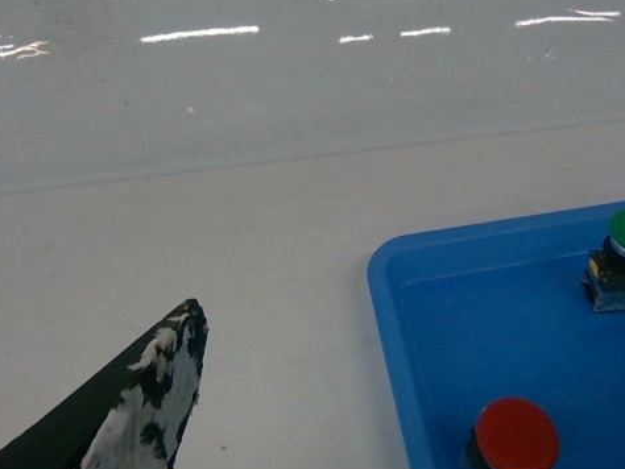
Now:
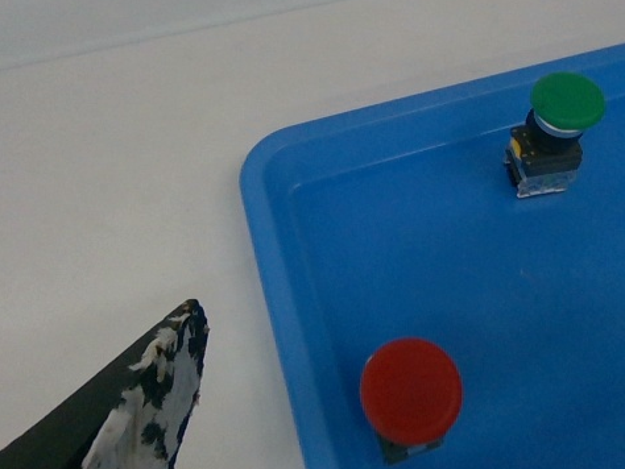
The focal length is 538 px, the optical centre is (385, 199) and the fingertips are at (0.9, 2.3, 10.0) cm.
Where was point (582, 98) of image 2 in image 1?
out of view
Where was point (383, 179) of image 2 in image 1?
[480, 285]
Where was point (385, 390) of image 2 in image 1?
[497, 432]
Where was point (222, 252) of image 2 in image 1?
[344, 330]
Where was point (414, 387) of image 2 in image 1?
[520, 434]
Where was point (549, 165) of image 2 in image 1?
[622, 283]
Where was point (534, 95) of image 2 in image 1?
[611, 224]
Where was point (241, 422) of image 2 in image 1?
out of view
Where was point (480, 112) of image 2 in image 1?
[563, 238]
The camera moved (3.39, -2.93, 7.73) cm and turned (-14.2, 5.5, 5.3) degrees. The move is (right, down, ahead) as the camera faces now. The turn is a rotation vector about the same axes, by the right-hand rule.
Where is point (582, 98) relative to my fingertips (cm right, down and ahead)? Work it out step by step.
Same point in image 1: out of view, so can't triangulate
Estimated depth ≈ 27.7 cm
Right of the camera = (x - centre x) * depth / focal length = (582 - 385) * 27.7 / 538 = 10.1 cm
Down from the camera = (y - centre y) * depth / focal length = (98 - 199) * 27.7 / 538 = -5.2 cm
Offset = (right, down, depth) - fingertips = (10.1, -5.2, 27.7) - (0.9, 2.3, 10.0) = (9.2, -7.5, 17.7) cm
Would the fingertips close on that exact spot? no
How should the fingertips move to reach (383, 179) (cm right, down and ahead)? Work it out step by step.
Same point in image 1: (480, 285)
Lens distortion: small
Without the rotation = (480, 285) rotated by (14.2, -5.5, -5.3) degrees = (428, 144)
Parallax in x = 428 - 383 = 45 px
Pixels from centre = 428 - 385 = 43 px
Depth = (focal length * move right - pixels from centre * move ahead) / parallax = (538 * 3.39 - 43 * 7.73) / 45 = (1823.82 - 332.39) / 45 = 1491.43 / 45 = 33.1 cm
Right of the camera = (x - centre x) * depth / focal length = (383 - 385) * 33.1 / 538 = -0.1 cm
Down from the camera = (y - centre y) * depth / focal length = (179 - 199) * 33.1 / 538 = -1.2 cm
Offset = (right, down, depth) - fingertips = (-0.1, -1.2, 33.1) - (0.9, 2.3, 10.0) = (-1.0, -3.5, 23.1) cm
Would the fingertips close on that exact spot? no
